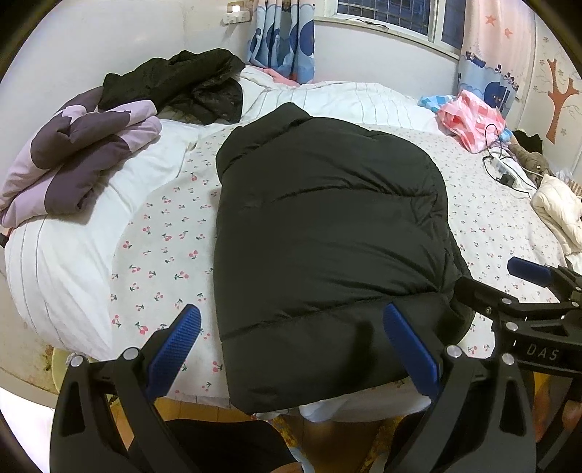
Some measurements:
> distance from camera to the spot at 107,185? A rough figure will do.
approximately 281 millimetres
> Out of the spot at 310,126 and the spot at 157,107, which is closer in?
the spot at 310,126
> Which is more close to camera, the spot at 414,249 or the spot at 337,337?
the spot at 337,337
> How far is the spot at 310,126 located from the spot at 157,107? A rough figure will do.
approximately 602 millimetres
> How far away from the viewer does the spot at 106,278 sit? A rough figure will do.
approximately 223 millimetres
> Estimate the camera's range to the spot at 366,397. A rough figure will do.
approximately 204 millimetres
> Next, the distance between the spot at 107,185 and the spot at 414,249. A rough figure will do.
approximately 445 millimetres
